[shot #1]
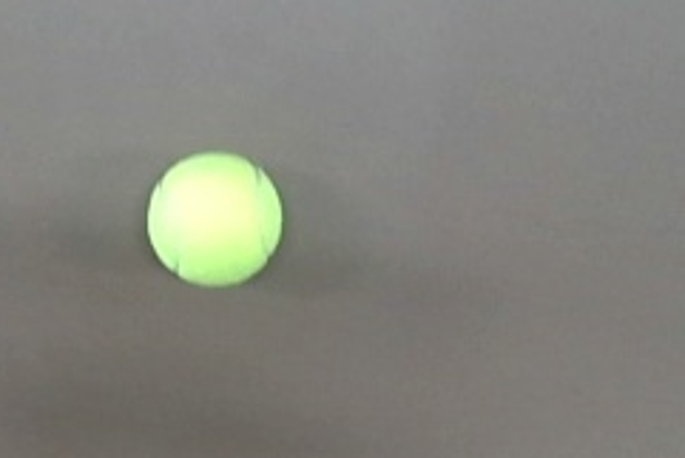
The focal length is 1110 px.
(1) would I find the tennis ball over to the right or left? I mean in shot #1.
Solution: Left.
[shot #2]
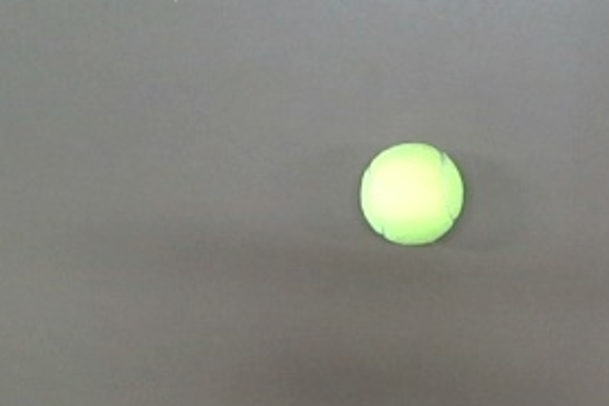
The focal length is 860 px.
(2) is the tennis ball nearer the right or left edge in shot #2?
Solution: Right.
